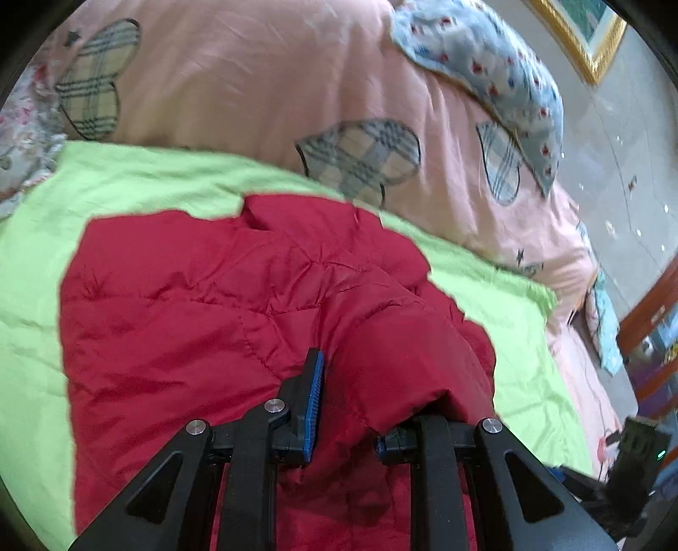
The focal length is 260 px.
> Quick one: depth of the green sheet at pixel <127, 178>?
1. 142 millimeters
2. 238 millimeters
2.
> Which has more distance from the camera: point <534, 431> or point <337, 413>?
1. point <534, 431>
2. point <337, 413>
1.
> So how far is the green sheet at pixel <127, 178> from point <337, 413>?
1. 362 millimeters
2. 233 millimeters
1.
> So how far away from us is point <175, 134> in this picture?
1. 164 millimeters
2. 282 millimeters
2.
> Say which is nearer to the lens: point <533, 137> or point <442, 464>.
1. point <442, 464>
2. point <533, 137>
1.
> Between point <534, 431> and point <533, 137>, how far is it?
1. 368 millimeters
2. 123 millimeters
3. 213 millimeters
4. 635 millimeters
4.
